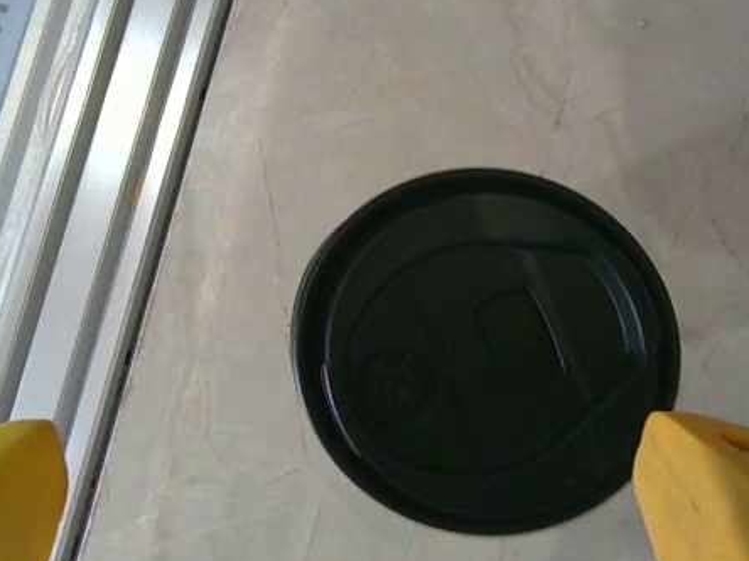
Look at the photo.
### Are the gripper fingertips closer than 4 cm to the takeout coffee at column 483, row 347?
no

